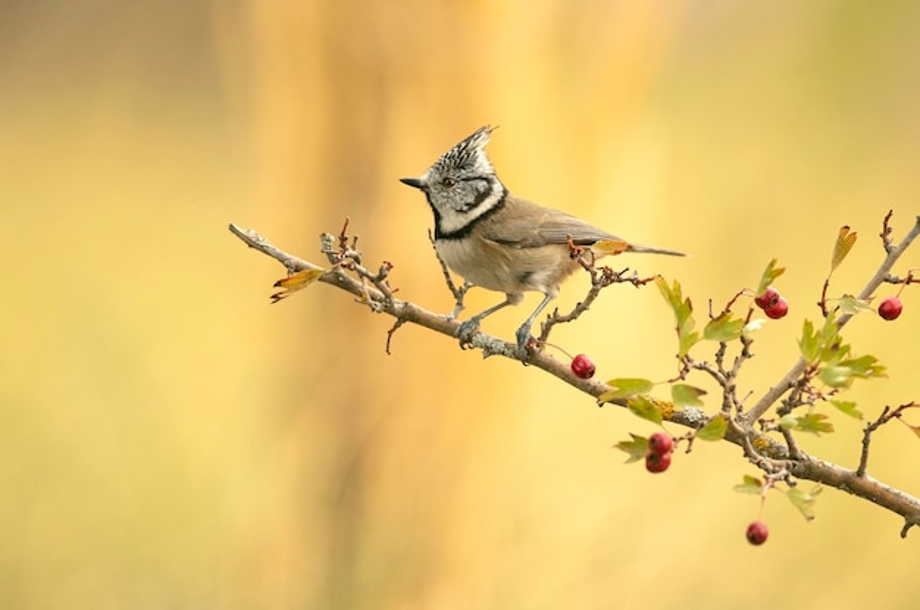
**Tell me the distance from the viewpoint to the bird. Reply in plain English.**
66.5 centimetres.

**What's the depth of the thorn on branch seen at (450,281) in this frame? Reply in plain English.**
Looks like 54.2 centimetres.

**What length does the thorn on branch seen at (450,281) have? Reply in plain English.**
I'd put the thorn on branch seen at (450,281) at 3.1 centimetres.

